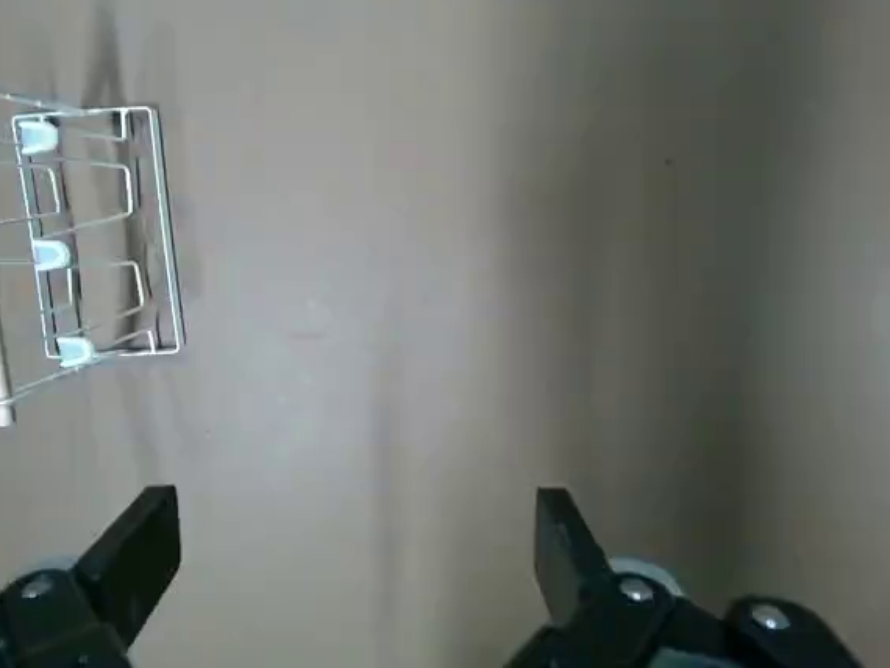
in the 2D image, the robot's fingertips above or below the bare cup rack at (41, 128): Below.
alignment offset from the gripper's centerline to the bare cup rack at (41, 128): Left by 24 cm, then up by 14 cm.
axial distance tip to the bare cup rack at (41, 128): 28 cm.
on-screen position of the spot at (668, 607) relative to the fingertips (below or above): Below.
